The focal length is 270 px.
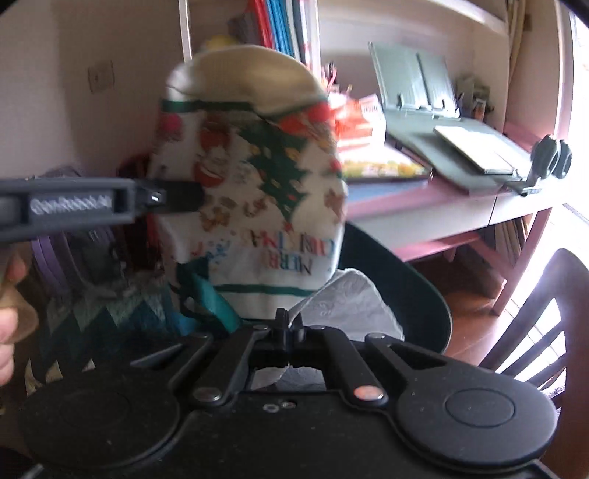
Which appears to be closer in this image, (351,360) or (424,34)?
(351,360)

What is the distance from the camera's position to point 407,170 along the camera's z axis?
0.393 metres

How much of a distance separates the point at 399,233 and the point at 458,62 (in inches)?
36.62

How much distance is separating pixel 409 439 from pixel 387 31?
1010 mm

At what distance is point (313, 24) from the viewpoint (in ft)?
1.513

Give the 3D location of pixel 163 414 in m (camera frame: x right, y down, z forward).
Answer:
(-0.026, 0.035, 0.046)

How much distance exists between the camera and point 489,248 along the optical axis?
40.10 inches

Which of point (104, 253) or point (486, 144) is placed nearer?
point (486, 144)

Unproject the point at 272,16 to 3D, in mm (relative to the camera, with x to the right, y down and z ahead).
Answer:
(-35, -500, 428)

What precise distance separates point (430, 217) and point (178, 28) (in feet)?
2.620

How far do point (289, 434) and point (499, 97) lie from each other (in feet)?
4.049

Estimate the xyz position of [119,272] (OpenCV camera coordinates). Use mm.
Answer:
(-546, 73, 764)

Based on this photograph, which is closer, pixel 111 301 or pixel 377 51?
pixel 377 51

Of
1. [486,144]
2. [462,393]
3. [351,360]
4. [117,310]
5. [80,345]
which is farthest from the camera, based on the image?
[117,310]

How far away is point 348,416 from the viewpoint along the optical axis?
50 millimetres

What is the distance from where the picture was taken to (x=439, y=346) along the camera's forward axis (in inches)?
7.52

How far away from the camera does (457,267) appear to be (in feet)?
4.109

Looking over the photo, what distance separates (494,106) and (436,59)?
348 millimetres

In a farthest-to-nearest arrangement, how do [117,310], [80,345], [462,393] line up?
[117,310]
[80,345]
[462,393]

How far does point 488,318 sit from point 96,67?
177.6 centimetres

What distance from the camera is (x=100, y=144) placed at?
661mm

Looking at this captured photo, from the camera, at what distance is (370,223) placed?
370 millimetres

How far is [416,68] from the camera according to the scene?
64.0 centimetres
